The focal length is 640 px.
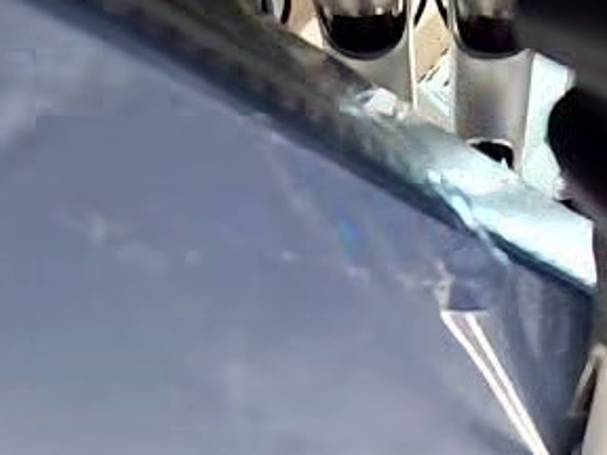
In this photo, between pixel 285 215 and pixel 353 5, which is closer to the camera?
pixel 285 215

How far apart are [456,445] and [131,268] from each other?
0.174 ft

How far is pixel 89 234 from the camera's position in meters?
0.08

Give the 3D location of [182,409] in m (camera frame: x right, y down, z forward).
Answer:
(-0.016, 0.025, 0.090)

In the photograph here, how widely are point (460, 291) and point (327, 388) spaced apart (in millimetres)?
23

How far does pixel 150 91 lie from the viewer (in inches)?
2.93

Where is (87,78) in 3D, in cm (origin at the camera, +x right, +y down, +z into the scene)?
(-2.1, -1.4, 7.4)

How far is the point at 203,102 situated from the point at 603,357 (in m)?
0.06

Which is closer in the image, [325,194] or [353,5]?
[325,194]

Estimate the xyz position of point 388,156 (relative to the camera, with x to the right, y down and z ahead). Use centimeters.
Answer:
(1.1, -0.9, 8.4)

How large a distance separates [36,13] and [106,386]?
0.04m

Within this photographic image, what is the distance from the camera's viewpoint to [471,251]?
83 mm

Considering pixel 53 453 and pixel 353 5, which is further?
pixel 353 5

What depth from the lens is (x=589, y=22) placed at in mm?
51

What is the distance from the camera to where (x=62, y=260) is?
0.08 metres

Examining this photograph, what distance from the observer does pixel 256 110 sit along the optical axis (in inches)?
3.02

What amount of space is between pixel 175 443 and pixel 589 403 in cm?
6.0

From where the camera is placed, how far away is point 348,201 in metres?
0.08

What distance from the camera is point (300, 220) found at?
0.265 ft

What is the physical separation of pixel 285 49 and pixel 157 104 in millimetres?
21

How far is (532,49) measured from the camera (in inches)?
2.27
